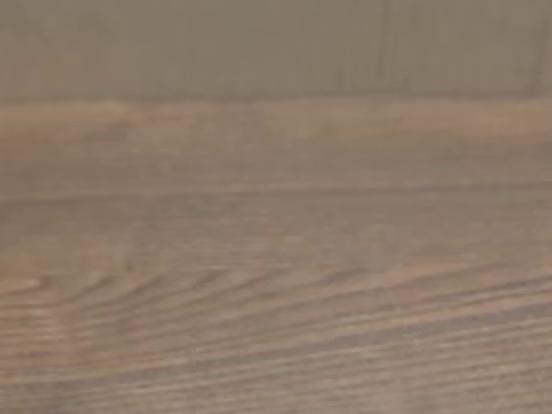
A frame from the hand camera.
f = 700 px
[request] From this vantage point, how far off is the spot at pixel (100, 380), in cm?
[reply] 33.3 cm.
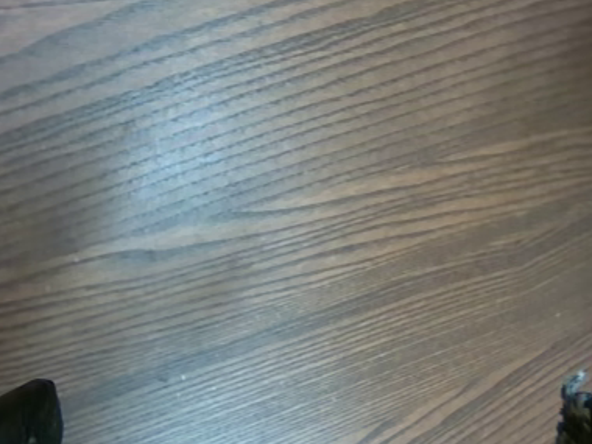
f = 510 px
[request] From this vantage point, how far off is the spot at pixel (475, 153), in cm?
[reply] 34.9 cm.
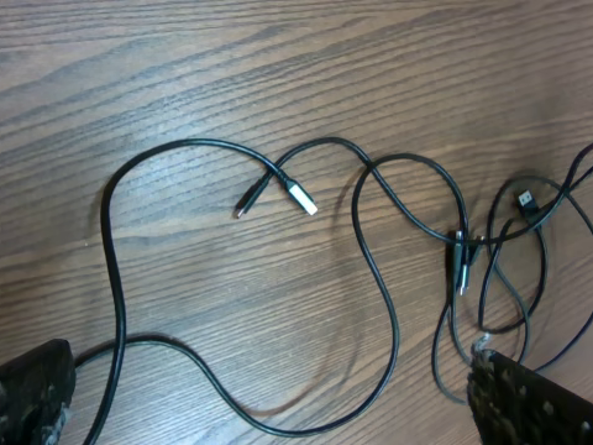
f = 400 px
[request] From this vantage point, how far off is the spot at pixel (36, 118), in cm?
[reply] 24.0 cm.
